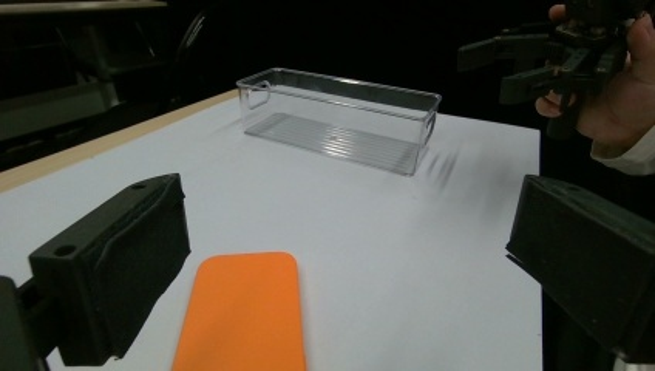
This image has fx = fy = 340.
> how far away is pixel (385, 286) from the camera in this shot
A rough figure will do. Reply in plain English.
The estimated depth of pixel (385, 286) from the camera is 10 inches.
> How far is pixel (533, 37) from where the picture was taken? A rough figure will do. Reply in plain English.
From the lens, pixel (533, 37) is about 13 inches away.
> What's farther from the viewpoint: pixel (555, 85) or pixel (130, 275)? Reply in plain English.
Between pixel (555, 85) and pixel (130, 275), the object deeper in the scene is pixel (555, 85).
